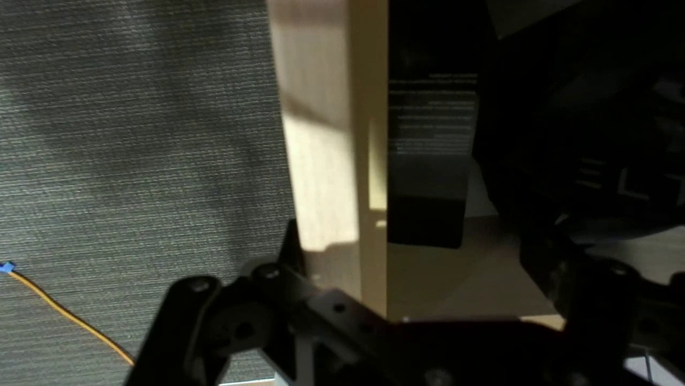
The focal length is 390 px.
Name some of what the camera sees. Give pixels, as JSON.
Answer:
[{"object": "thin orange cable", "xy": [73, 317]}, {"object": "dark grey floor", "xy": [161, 134]}]

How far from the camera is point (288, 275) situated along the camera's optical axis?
113mm

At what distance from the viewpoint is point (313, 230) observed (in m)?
0.126

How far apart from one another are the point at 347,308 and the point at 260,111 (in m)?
0.656

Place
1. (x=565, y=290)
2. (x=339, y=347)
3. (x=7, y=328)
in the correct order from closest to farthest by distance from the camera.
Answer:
(x=339, y=347) < (x=565, y=290) < (x=7, y=328)

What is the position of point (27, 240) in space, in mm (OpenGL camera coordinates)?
(-636, -94, -788)

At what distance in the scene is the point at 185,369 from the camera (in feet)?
0.259

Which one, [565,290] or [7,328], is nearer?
[565,290]

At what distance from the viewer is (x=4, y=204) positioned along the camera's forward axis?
0.746 metres

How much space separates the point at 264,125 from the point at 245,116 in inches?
1.40

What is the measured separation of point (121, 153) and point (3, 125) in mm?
189

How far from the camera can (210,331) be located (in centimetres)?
9.0

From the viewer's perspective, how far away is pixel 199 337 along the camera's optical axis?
0.294ft

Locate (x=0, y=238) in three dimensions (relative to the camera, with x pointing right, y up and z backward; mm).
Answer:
(-684, -88, -781)

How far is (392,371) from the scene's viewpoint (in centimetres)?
7.1

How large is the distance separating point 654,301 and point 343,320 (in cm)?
9.1

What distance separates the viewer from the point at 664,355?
114 mm
